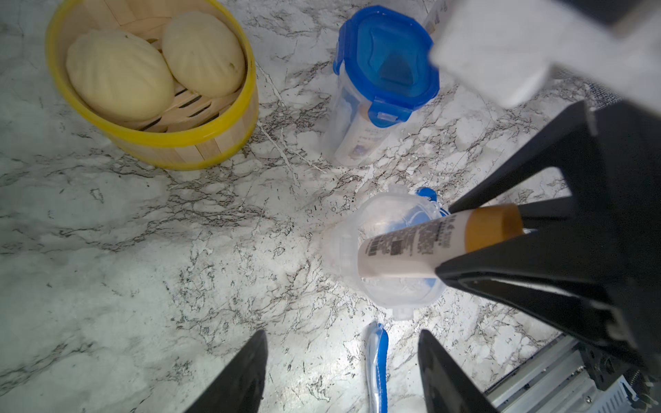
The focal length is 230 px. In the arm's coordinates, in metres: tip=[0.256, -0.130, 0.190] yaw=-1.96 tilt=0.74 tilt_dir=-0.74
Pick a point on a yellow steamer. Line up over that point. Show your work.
Yellow steamer: pixel (161, 143)
Where the gripper would land: (291, 293)
Error right in the image ≈ -0.122 m
Error up in the image ≈ 0.127 m
Image right, in the arm's axes = (cos(yaw), sin(yaw)) = (cos(-1.96), sin(-1.96)) = (-0.379, -0.925)
Image up, in the arm's axes = (-sin(yaw), cos(yaw)) = (0.925, -0.379)
Move = error right · image right + error up · image up = -0.122 · (-0.379, -0.925) + 0.127 · (0.925, -0.379) = (0.164, 0.065) m
Target = tip + move = (0.256, -0.130) + (0.164, 0.065) = (0.420, -0.065) m
Distance to move = √(0.164² + 0.065²) = 0.176 m
Lined up to begin with (within 0.02 m)? 0.176 ≥ 0.02, so no
